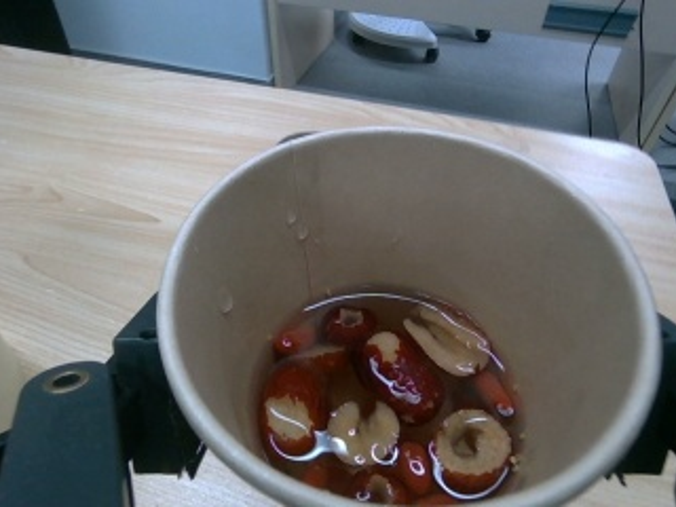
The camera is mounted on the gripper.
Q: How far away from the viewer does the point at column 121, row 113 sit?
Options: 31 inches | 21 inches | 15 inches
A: 15 inches
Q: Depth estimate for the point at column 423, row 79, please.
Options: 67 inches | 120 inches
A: 67 inches
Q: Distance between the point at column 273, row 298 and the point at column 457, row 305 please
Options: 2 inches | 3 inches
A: 2 inches
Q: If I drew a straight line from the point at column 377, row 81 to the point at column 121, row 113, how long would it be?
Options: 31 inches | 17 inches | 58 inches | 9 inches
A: 58 inches
